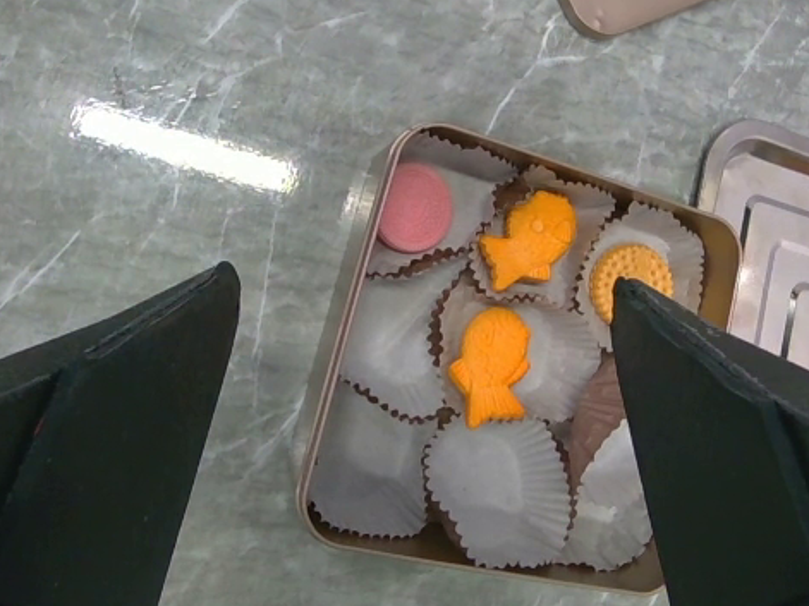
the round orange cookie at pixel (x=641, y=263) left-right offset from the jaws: right by 109 millimeters
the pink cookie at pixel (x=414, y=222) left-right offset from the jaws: left by 12 millimeters
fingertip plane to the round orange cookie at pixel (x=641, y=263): 130 millimeters
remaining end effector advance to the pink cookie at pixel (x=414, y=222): 121 millimeters
